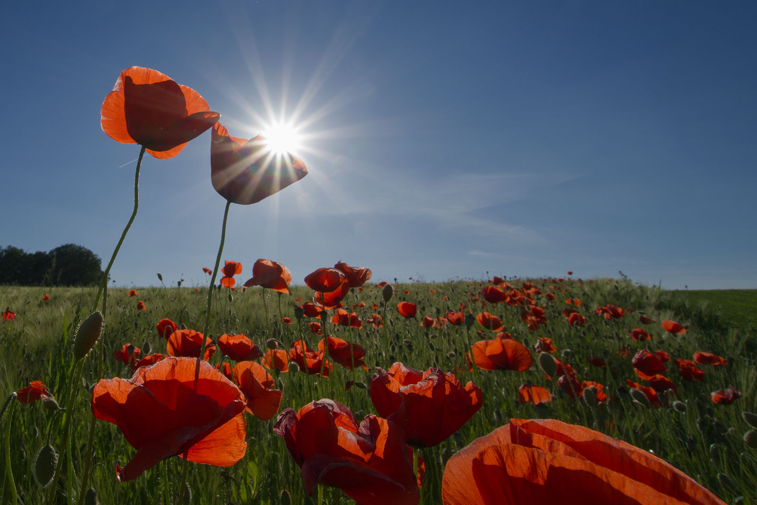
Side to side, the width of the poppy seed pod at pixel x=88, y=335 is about 1.0 cm.
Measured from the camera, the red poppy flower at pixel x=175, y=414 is 17.7 cm away.
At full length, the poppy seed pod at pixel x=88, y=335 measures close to 2.4 cm.
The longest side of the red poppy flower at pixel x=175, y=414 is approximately 6.4 cm.
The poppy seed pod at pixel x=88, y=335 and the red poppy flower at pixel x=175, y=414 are 6.1 cm apart.
